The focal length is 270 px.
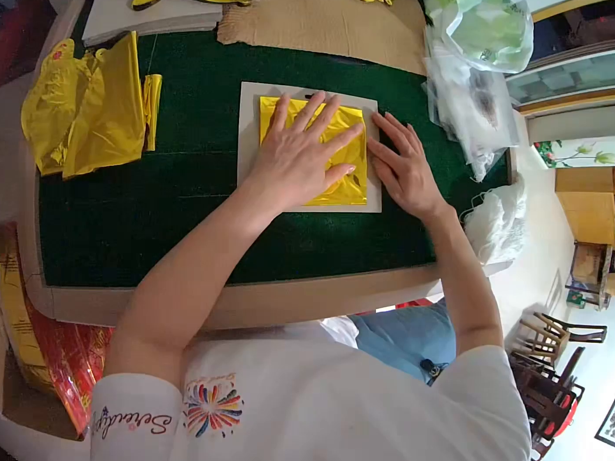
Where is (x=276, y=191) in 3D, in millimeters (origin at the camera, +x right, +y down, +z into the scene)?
(-32, -40, 270)

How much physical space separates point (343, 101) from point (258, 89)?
4.79 inches

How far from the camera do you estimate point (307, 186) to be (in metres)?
0.296

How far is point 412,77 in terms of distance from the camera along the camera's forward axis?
36.7cm

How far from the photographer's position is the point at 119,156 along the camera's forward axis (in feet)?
0.763

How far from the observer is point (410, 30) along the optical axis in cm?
35.5

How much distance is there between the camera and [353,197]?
340mm

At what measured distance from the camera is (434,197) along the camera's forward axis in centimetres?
33.2

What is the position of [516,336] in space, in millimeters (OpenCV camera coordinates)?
(2629, 1312, 2407)

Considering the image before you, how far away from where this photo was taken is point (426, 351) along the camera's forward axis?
58.3 cm

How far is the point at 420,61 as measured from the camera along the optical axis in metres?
0.366

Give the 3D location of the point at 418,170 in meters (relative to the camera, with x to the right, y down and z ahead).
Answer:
(0.148, -0.080, 0.330)

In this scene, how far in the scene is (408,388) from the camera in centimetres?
23.5
